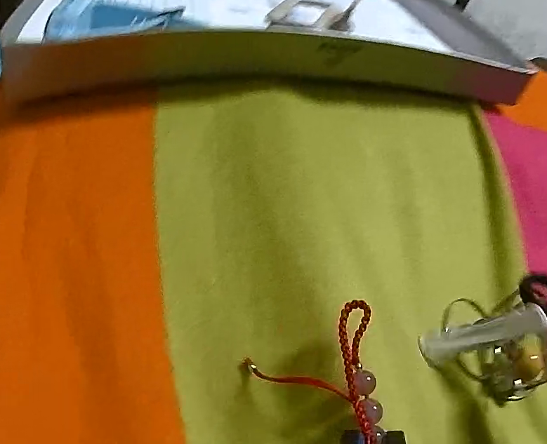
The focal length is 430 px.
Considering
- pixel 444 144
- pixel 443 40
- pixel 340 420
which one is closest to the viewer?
pixel 340 420

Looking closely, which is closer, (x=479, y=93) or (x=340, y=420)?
(x=340, y=420)

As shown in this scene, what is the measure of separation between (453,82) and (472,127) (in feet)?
0.11

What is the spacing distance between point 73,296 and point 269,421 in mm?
90

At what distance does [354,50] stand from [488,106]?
12.9 cm

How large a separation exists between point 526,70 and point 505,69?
0.03 m

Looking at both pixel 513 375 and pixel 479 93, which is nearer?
pixel 513 375

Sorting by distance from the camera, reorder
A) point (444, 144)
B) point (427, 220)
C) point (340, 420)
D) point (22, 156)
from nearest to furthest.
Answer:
point (340, 420) < point (22, 156) < point (427, 220) < point (444, 144)

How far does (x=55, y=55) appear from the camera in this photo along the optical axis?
0.19 meters

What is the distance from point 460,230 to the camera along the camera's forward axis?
226mm

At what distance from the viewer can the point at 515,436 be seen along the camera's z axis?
16.2 centimetres

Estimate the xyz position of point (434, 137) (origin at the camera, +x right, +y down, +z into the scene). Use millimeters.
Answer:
(96, -56, 255)

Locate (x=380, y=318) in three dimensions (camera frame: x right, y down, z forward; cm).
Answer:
(4.5, 4.1, 17.6)

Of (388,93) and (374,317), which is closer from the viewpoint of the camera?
(374,317)

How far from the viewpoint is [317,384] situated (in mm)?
142

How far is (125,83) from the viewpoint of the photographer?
0.710ft

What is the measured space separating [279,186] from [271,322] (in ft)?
0.22

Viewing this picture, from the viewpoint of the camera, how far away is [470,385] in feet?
0.56

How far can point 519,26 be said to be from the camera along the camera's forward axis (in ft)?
6.43

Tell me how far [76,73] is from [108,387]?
155 mm

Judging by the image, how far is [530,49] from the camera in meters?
2.04

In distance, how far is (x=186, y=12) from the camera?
273 mm

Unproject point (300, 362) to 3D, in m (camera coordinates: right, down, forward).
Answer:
(0.009, 0.050, 0.150)
